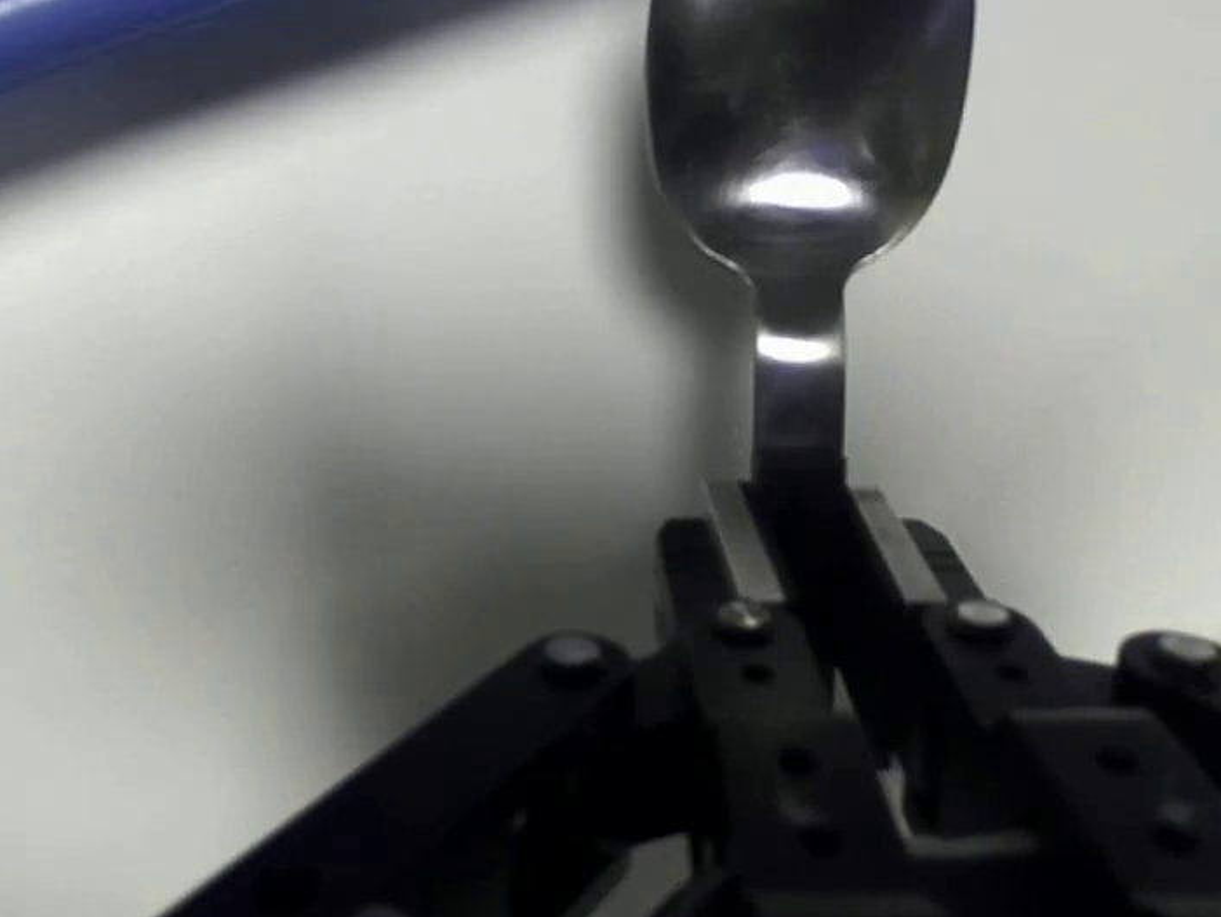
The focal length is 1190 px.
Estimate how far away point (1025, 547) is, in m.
0.238
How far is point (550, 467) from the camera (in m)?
0.207
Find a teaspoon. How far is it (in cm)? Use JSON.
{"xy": [811, 51], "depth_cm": 15.5}
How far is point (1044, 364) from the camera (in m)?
0.233
